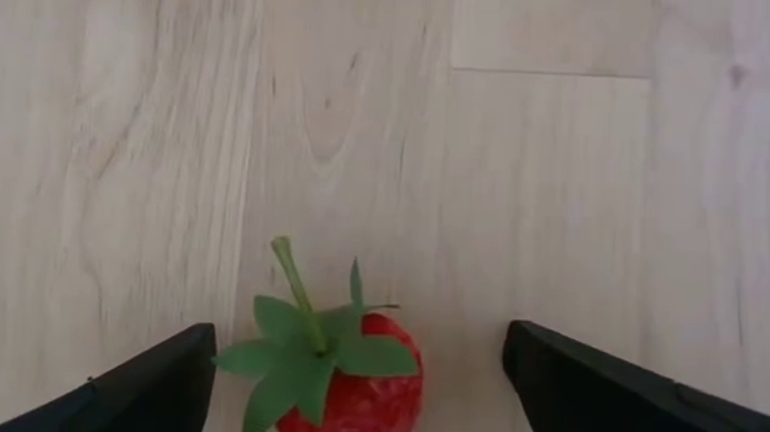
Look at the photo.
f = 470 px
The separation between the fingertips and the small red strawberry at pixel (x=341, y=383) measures 1.2 inches.
